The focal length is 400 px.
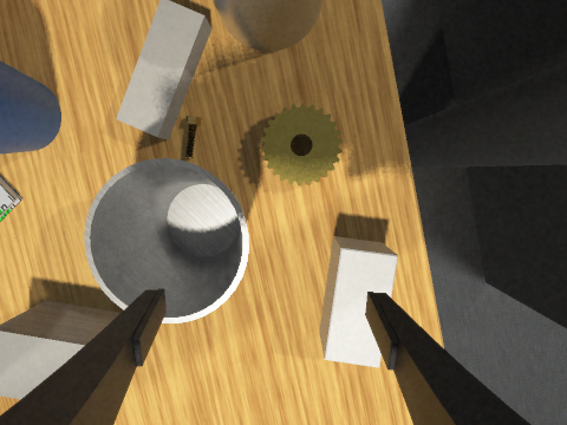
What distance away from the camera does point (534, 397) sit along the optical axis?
1101 mm

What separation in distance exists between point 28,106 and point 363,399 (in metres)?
0.300

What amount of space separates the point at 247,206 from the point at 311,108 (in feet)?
0.264

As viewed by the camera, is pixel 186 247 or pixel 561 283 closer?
pixel 186 247

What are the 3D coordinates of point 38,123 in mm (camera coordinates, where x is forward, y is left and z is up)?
(247, 158, 57)

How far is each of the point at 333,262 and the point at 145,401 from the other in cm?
18.1

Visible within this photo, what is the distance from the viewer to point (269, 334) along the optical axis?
29.0 cm

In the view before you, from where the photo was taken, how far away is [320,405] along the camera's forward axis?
29.5 cm

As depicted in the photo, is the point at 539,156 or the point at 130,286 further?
the point at 539,156

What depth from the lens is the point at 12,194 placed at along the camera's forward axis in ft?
0.911

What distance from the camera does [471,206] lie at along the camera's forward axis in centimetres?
104.9

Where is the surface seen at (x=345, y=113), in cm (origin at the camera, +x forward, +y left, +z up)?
(27.3, -4.2, 6.7)

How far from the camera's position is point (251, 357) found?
0.292 metres

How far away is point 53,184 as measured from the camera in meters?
0.281

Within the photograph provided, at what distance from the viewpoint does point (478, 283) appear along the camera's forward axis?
1071 mm

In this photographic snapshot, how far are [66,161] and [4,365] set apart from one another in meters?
0.139
